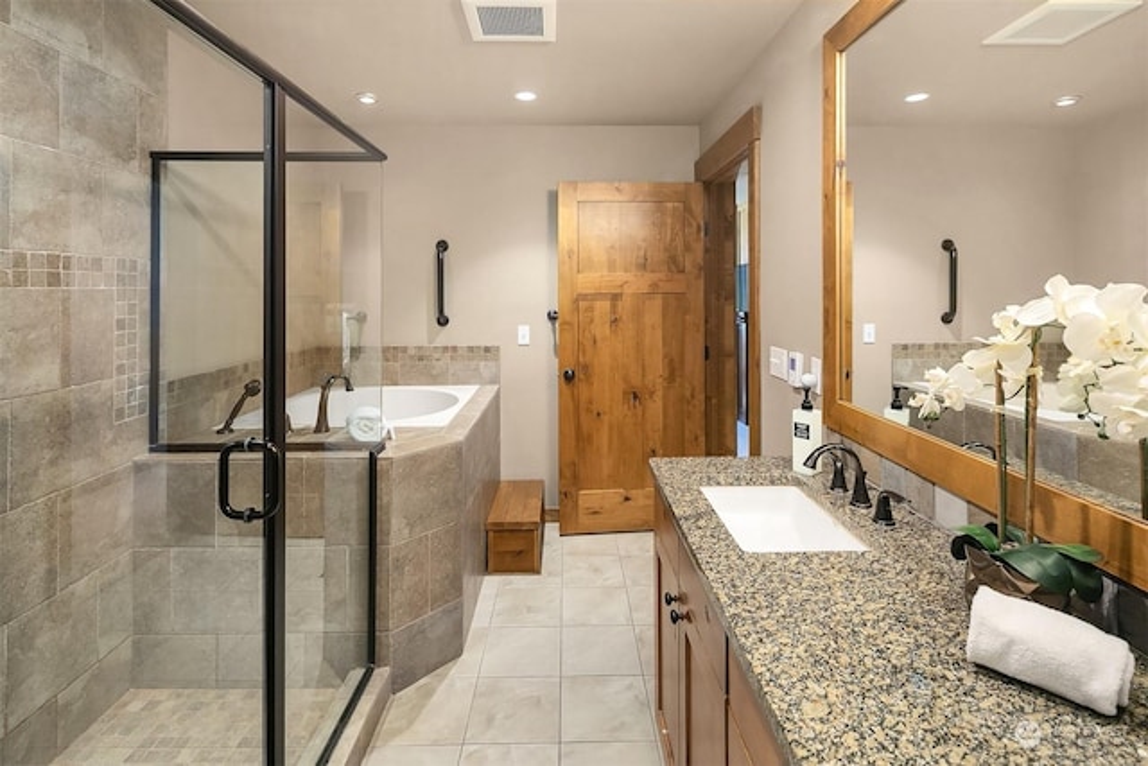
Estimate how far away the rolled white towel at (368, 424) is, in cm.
229.5
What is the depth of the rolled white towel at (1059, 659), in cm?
76.9
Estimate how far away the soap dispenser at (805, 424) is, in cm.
188.8
